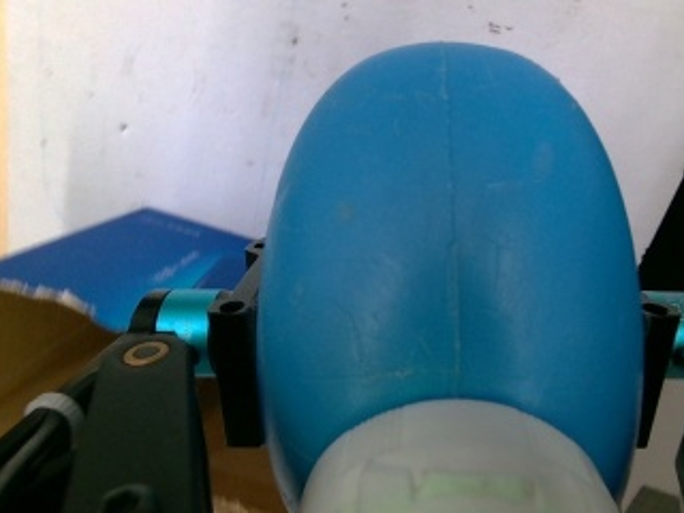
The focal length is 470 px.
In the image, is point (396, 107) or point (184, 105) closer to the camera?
point (396, 107)

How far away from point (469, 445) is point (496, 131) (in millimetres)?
47

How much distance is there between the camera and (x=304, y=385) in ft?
0.22

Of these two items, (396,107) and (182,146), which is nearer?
(396,107)

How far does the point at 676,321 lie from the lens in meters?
0.08

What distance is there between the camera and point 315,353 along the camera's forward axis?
6.6 centimetres

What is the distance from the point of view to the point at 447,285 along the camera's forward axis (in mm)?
64

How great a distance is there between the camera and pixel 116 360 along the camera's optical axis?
0.240 feet

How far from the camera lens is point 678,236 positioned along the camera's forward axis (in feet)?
1.10

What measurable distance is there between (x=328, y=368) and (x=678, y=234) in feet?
1.24

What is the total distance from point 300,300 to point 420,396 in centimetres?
2.2

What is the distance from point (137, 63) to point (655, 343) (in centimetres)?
38.6

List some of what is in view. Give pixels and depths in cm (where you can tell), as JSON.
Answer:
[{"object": "bottle", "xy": [452, 278], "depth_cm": 6.4}, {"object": "blue box", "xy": [97, 266]}]

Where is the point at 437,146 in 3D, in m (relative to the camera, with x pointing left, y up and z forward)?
(-0.015, 0.017, 0.071)

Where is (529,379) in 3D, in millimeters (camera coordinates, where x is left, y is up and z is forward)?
(-25, -17, 60)

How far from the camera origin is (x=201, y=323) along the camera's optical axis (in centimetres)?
8.8

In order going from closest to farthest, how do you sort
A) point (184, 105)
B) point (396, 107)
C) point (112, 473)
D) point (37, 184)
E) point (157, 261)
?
point (112, 473) < point (396, 107) < point (157, 261) < point (184, 105) < point (37, 184)

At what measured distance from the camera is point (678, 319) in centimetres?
7.9
